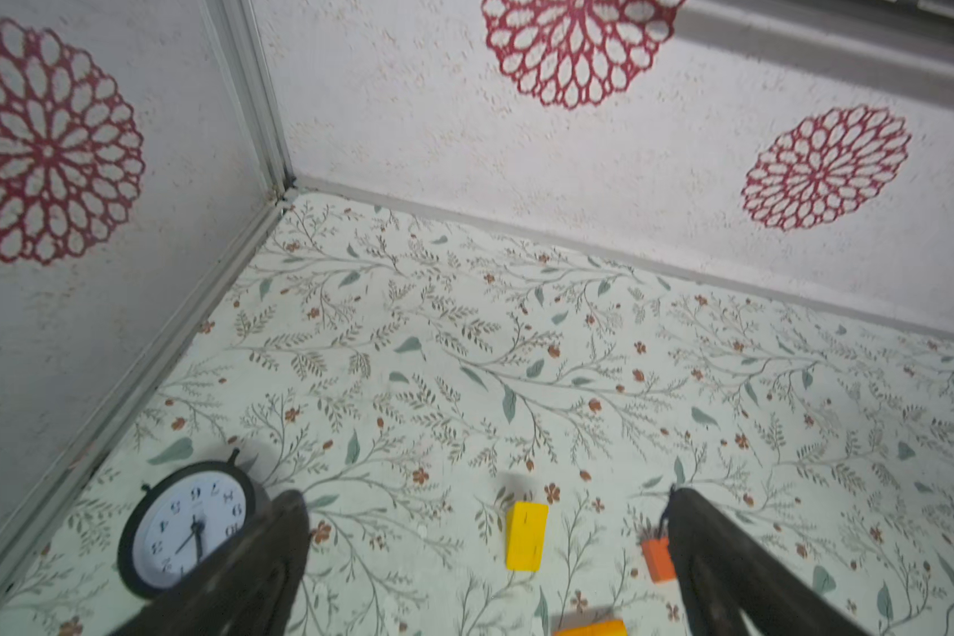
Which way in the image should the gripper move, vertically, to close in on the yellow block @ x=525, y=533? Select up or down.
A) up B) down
B
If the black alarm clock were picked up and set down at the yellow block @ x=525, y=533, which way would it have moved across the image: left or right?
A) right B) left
A
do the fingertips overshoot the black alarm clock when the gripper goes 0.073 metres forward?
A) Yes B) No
B
